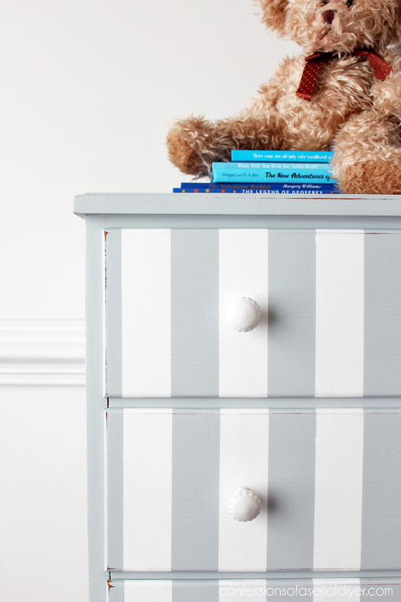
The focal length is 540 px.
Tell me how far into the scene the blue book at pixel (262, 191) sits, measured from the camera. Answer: approximately 23.3 inches
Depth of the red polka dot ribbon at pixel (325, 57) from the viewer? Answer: approximately 26.6 inches
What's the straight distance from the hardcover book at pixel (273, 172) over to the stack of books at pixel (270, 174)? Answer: approximately 0.1 inches
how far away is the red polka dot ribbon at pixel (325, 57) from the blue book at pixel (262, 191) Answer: approximately 8.8 inches
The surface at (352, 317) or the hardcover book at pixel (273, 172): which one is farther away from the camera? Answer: the hardcover book at pixel (273, 172)
